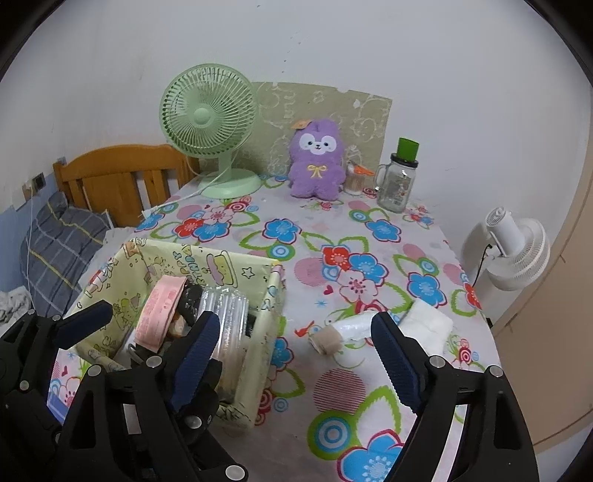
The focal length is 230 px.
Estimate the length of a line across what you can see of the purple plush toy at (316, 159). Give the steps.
Real size ≈ 12.6 cm
Opposite edges: (291, 159), (341, 159)
Apparent size = 341 - 291 = 50 px
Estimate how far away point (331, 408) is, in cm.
20.3
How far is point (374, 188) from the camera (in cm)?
65.0
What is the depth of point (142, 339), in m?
0.195
